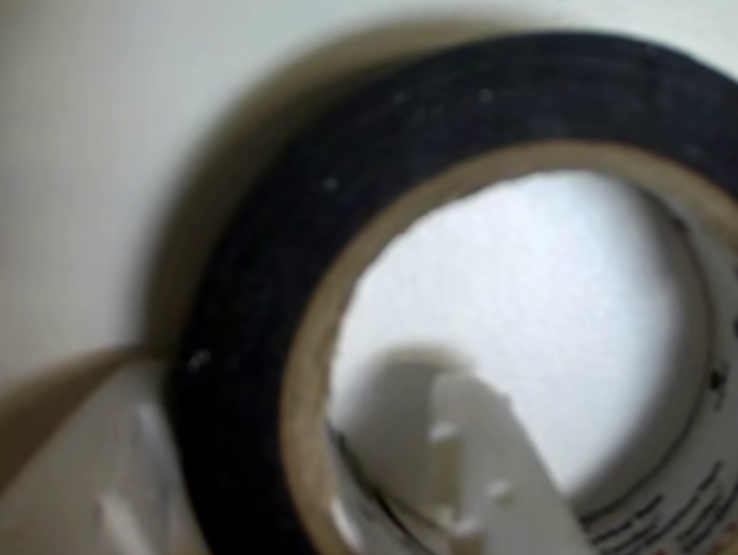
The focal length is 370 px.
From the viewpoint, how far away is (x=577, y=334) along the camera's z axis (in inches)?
4.49

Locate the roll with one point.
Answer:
[274,289]

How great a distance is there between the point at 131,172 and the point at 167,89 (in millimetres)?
25

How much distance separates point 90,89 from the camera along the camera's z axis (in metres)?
0.106

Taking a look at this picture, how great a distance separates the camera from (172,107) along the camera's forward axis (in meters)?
0.107

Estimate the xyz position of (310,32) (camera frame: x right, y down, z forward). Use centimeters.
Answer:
(-1.6, -6.7, 10.7)

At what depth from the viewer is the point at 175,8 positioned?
0.105 metres

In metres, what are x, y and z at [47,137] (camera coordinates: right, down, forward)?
(-0.090, -0.039, 0.106)

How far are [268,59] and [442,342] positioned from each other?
95 millimetres

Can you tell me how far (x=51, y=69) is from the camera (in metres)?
0.105

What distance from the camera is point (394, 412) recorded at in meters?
0.114

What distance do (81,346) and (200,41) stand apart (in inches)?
3.70

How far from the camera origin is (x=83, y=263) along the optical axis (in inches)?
4.26

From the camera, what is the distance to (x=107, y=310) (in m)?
0.109

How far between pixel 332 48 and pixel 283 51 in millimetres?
14
